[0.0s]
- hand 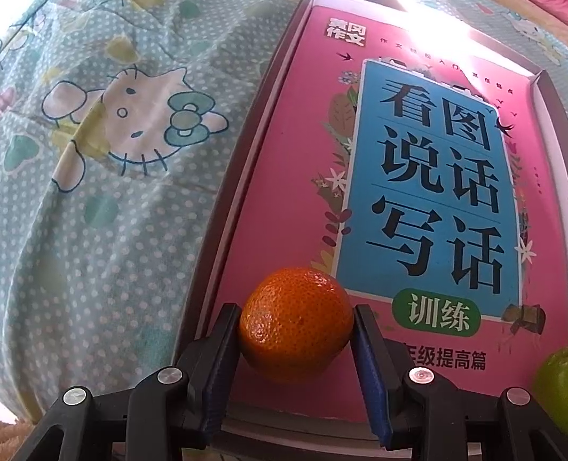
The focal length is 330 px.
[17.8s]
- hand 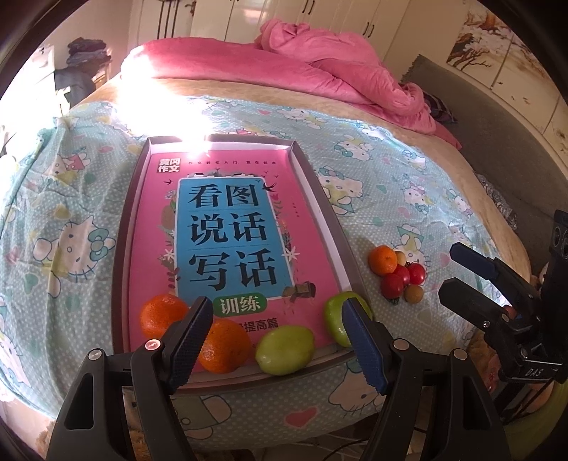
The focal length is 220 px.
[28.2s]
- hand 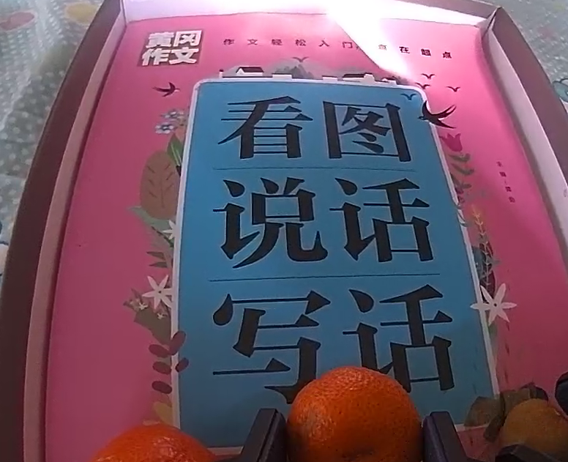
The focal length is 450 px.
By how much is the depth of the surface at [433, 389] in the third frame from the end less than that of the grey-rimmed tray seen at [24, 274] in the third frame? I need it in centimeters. 6.5 centimeters.
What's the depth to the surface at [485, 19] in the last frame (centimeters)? ~23.3 centimeters.
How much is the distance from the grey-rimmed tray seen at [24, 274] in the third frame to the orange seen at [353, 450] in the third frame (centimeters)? ~11.7 centimeters.
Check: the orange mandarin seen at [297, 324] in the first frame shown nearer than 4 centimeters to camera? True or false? False.
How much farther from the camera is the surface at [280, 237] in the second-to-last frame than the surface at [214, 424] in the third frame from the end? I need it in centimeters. 16.5 centimeters.
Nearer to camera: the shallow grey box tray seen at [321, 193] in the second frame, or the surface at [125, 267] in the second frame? The surface at [125, 267] in the second frame.
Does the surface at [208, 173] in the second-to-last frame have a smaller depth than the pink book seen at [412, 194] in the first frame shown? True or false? False.
